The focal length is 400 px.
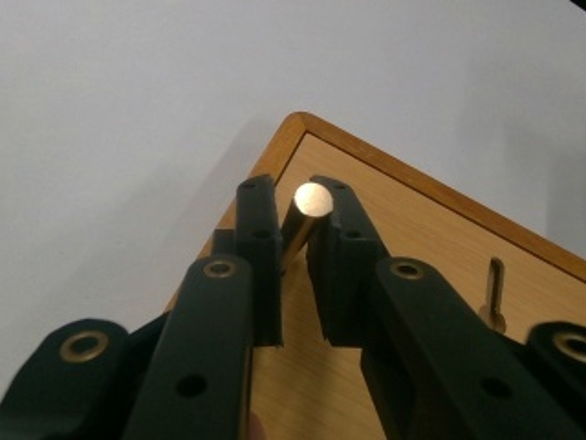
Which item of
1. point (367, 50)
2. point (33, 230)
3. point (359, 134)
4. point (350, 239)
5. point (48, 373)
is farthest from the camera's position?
point (367, 50)

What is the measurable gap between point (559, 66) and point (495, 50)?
0.06m

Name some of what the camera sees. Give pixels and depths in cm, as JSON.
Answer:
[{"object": "small brass-coloured peg", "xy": [314, 197], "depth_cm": 9.0}]

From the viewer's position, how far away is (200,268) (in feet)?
0.23

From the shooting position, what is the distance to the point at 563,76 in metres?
0.28

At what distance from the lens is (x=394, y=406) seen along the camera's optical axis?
67 millimetres

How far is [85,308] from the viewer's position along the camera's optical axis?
4.22 inches

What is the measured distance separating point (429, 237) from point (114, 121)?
0.11 metres

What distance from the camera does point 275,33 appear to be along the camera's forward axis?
0.19 metres

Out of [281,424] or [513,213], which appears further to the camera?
[513,213]

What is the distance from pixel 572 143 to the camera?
0.24 metres

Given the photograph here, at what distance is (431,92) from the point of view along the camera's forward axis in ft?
0.70

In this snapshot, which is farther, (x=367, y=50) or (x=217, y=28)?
(x=367, y=50)

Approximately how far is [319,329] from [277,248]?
3.2cm

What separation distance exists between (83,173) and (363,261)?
3.78 inches

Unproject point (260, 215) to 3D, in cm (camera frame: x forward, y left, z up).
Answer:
(8.3, 0.7, 0.1)

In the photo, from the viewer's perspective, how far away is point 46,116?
0.415ft

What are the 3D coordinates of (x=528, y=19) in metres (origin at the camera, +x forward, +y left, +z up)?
(0.300, -0.171, 0.146)
